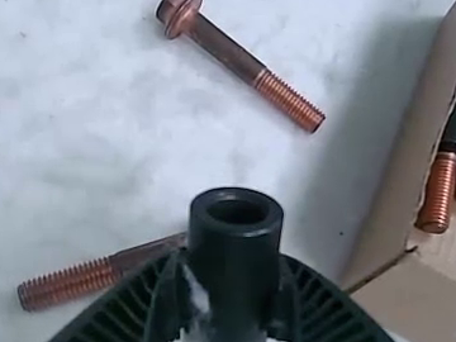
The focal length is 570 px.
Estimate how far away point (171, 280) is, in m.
0.123
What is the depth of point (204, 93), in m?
0.216
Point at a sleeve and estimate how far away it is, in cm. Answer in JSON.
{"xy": [234, 265], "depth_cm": 11.6}
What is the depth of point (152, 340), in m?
0.106
